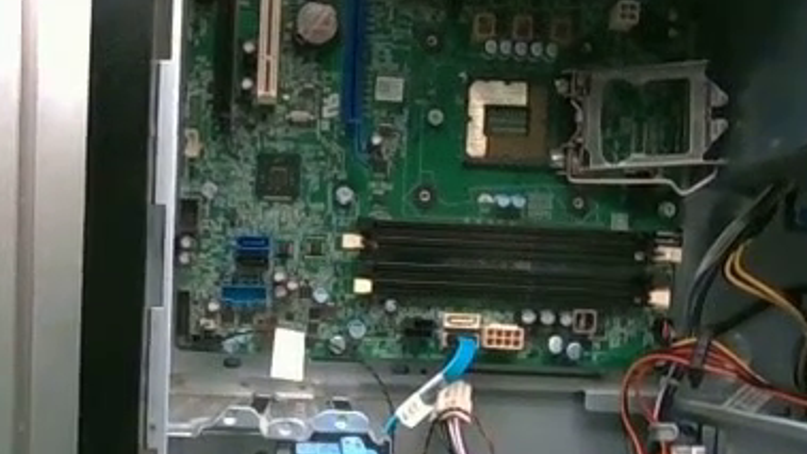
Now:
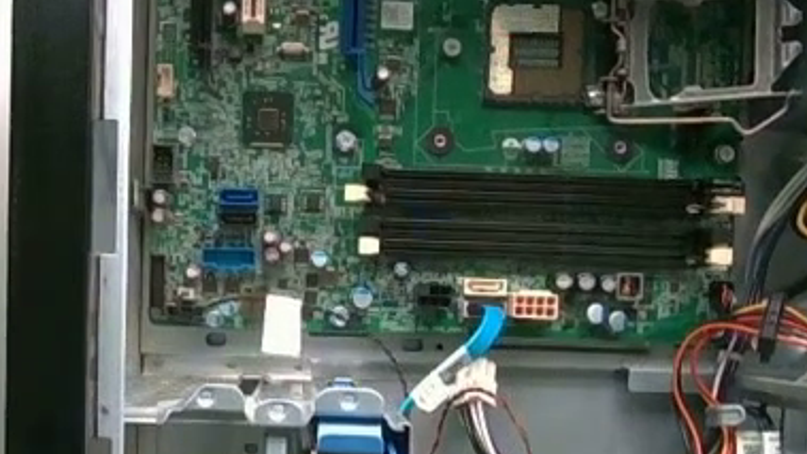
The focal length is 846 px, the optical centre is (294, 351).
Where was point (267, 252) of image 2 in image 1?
[276, 289]
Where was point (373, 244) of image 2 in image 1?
[366, 284]
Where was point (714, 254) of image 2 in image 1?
[655, 296]
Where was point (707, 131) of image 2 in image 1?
[652, 190]
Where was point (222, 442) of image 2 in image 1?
[236, 450]
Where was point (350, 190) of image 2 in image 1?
[347, 238]
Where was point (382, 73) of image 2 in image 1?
[375, 138]
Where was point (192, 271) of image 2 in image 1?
[213, 305]
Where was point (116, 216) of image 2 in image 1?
[163, 277]
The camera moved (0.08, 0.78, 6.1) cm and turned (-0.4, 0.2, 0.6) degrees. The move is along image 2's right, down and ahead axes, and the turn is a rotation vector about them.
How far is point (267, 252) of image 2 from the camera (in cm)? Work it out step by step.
Same point in image 1: (276, 289)
Lens distortion: small
Without the rotation = (276, 289) rotated by (0.4, -0.2, -0.6) degrees = (272, 283)
Shift in y = 283 - 252 = 31 px
Pixels from centre = 283 - 351 = -68 px
Depth = (focal length * move down - pixels from centre * move ahead) / shift = (846 * 0.78 - (-68) * 6.1) / 31 = (659.88 - (-414.8)) / 31 = 1074.68 / 31 = 34.7 cm
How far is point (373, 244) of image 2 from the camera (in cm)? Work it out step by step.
Same point in image 1: (366, 284)
Lens distortion: small
Without the rotation = (366, 284) rotated by (0.4, -0.2, -0.6) degrees = (362, 277)
Shift in y = 277 - 244 = 33 px
Pixels from centre = 277 - 351 = -74 px
Depth = (focal length * move down - pixels from centre * move ahead) / shift = (846 * 0.78 - (-74) * 6.1) / 33 = (659.88 - (-451.4)) / 33 = 1111.28 / 33 = 33.7 cm
